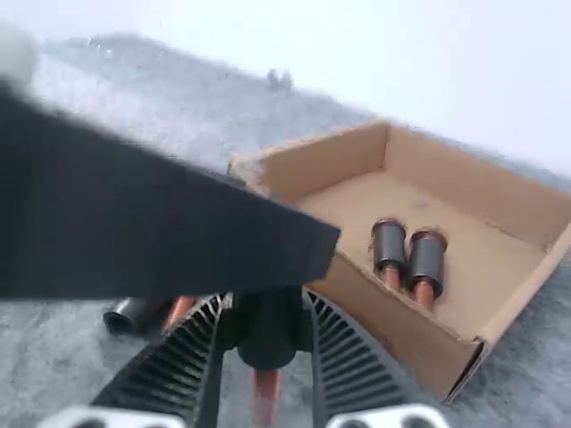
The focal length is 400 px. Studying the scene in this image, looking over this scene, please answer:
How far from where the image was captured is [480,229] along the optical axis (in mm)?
272

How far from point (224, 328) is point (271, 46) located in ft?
1.459

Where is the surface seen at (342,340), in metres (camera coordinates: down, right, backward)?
(0.032, 0.015, -0.099)

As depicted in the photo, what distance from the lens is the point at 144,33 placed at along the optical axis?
0.607 metres

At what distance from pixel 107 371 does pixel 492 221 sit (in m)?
0.248

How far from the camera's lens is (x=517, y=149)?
1.256 feet

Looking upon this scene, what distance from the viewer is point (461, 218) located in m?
0.280

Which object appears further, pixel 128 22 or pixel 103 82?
pixel 128 22

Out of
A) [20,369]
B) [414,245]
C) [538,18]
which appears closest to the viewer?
[20,369]

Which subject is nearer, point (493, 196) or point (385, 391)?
point (385, 391)

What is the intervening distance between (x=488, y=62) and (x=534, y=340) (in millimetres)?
276

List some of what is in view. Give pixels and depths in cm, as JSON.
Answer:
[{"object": "dark sleeve", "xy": [267, 331], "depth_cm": 11.1}]

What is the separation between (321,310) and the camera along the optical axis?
111 millimetres

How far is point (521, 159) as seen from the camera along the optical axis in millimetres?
384

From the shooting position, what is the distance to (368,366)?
0.090 m

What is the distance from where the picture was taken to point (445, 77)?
392 millimetres

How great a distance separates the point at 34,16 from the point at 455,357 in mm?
769

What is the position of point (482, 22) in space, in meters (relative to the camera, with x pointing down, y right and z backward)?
(-0.164, 0.176, -0.355)
